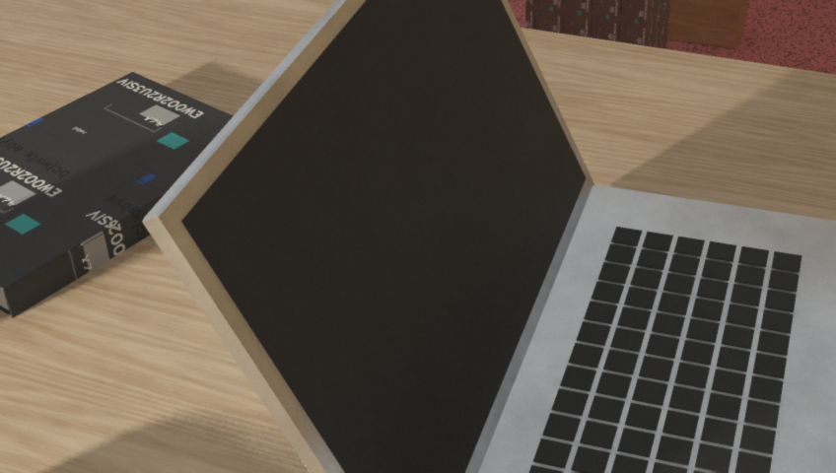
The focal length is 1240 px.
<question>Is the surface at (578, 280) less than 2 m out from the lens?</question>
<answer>yes</answer>
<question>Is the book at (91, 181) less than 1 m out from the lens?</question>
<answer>yes</answer>
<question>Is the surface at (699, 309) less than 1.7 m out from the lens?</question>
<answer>yes</answer>
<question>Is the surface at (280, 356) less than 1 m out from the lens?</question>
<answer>yes</answer>
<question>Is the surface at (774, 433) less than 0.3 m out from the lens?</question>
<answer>no</answer>
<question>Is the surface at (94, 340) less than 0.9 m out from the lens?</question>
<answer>yes</answer>
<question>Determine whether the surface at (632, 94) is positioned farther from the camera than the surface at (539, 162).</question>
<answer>yes</answer>
